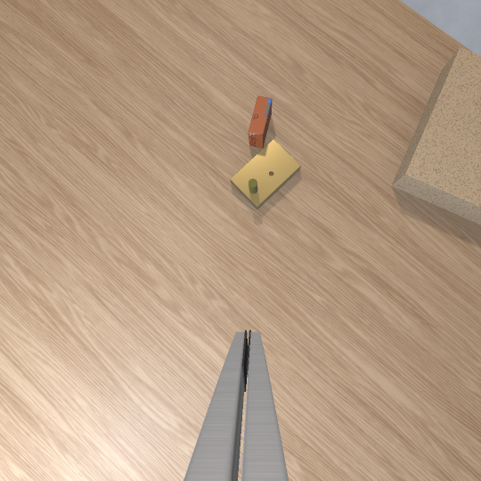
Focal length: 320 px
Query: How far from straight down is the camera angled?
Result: 10°
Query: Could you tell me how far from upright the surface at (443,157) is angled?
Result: 90°
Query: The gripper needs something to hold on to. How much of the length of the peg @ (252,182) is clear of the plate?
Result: 27 mm
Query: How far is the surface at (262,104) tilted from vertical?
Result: 90°
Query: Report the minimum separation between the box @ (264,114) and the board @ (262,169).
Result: 5 mm
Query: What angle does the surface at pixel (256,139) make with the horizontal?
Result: 90°
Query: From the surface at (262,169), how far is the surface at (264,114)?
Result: 67 mm
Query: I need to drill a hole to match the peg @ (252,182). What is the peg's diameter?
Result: 11 mm
